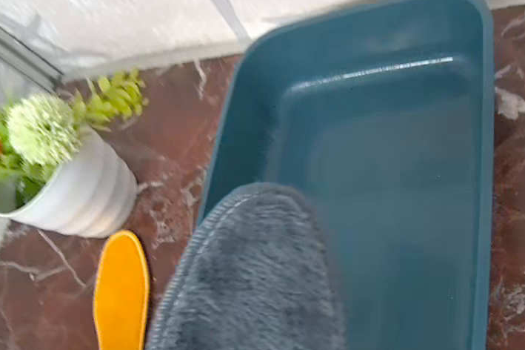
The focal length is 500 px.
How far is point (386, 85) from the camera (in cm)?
48.3
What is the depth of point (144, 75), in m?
0.69
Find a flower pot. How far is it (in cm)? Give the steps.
Pixel: (84, 202)
Endpoints: (27, 223), (128, 168)
Size in pixels = √((128 - 27)² + (223 - 168)²) = 115 px
Actual size ≈ 12.0 cm
Depth = focal length · actual size / size in pixels = 500 · 12.0 / 115 = 52.2 cm
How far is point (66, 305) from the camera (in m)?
0.60
